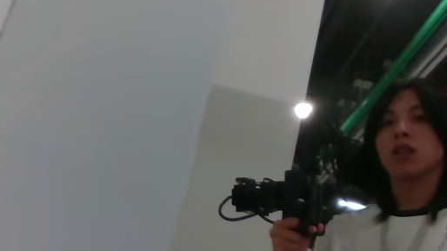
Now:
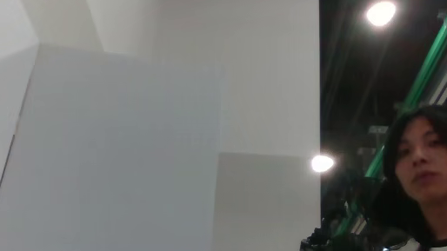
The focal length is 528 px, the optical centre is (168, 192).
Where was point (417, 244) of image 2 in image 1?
[379, 210]
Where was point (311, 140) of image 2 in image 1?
[299, 87]
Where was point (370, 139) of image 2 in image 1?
[353, 92]
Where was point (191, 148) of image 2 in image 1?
[182, 80]
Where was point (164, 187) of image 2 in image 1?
[149, 115]
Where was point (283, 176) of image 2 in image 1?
[264, 118]
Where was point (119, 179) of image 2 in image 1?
[104, 99]
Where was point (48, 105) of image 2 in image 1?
[40, 6]
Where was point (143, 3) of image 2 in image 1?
out of view
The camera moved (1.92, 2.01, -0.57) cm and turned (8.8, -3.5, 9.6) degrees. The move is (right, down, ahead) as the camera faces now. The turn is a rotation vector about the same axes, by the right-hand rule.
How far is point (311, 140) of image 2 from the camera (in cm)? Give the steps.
In image 1: (299, 87)
Lens distortion: small
Corrected for the turn = (299, 87) rotated by (-8.8, 3.5, -9.6) degrees = (318, 145)
Shift in x = 318 - 311 = 7 px, too small to triangulate
Depth: about 207.4 cm
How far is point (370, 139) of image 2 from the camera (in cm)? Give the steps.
In image 1: (353, 92)
Lens distortion: small
Corrected for the turn = (353, 92) rotated by (-8.8, 3.5, -9.6) degrees = (373, 141)
Shift in x = 373 - 370 = 3 px, too small to triangulate
Depth: about 431.7 cm
